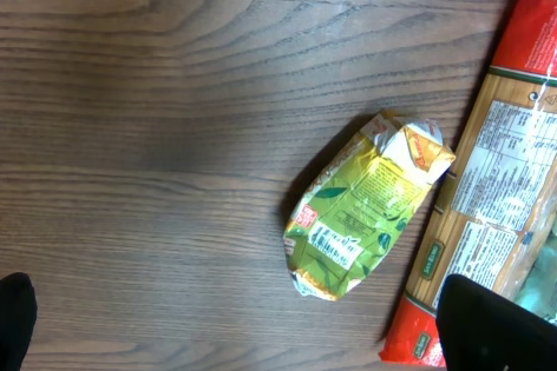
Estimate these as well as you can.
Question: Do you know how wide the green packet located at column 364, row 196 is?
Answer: 6.4 centimetres

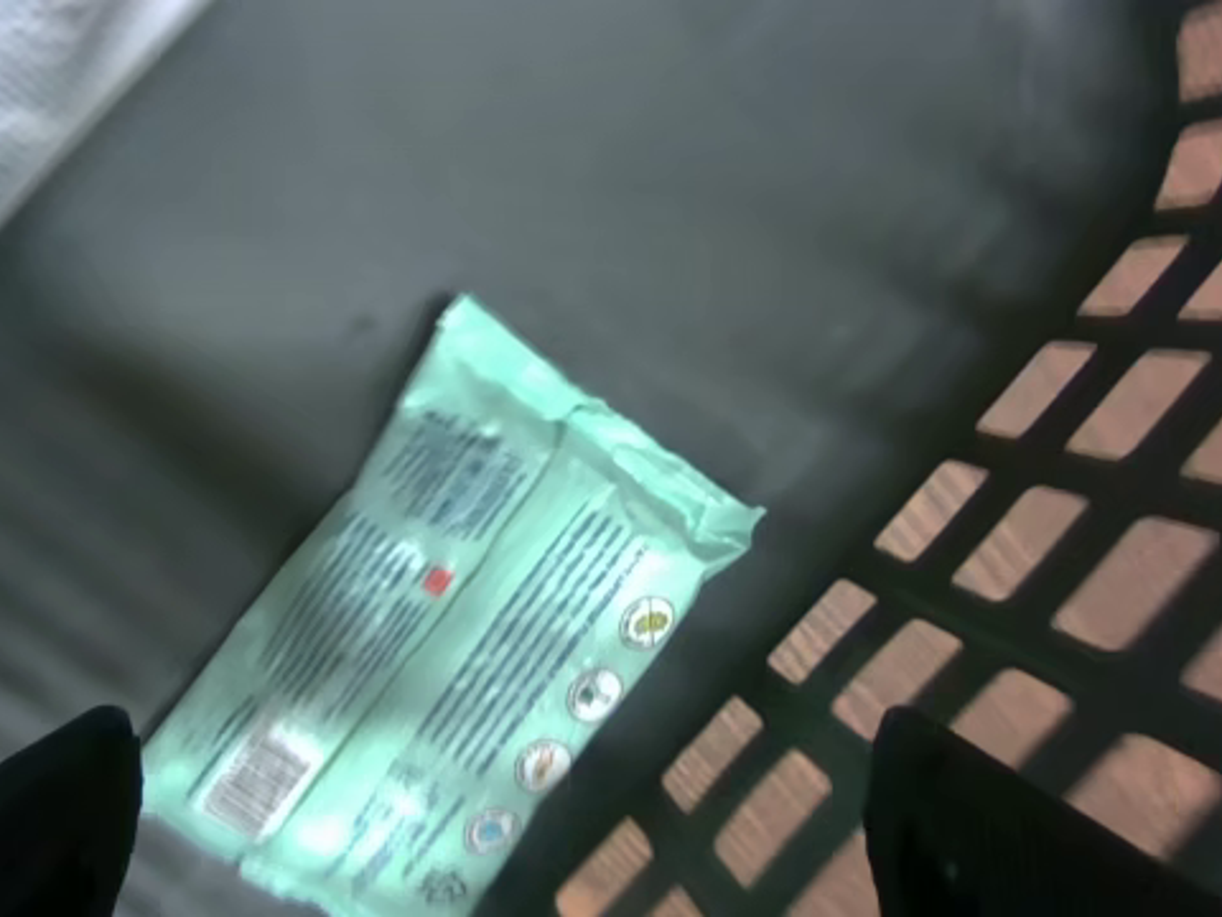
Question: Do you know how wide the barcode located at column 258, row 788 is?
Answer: 1.5 centimetres

